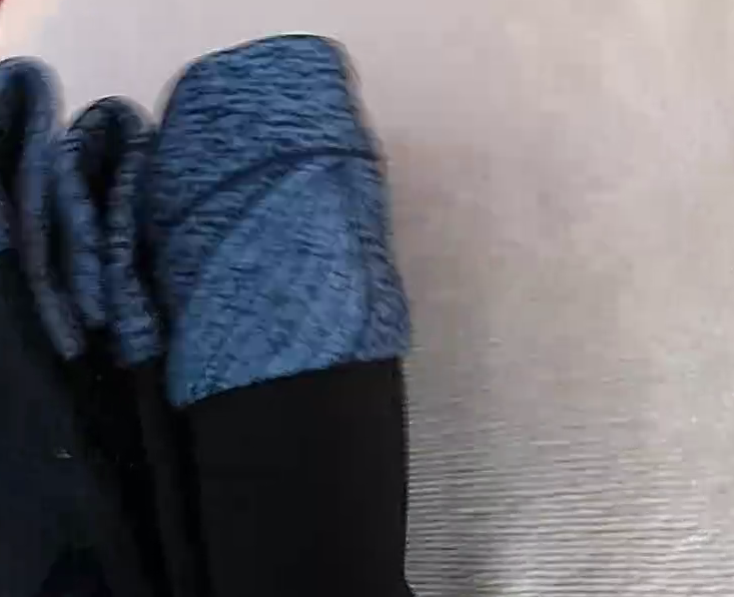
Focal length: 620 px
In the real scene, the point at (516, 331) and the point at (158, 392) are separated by three inches, point to point.
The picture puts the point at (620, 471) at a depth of four inches.
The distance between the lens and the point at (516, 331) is five inches.
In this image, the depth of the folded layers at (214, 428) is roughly three inches.
